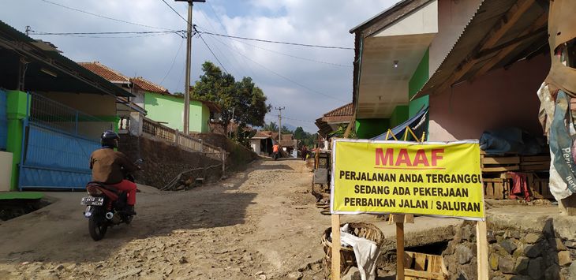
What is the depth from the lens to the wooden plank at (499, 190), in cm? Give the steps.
Opposite edges: (498, 182), (499, 199)
True size parallel to the image plane ≈ 29.7 cm
Size in the image = √((499 − 498)² + (199 − 182)²) = 17 px
Focal length ≈ 380 px
Depth = focal length × true size / size in the image = 380 × 29.7 / 17 = 663.9 cm
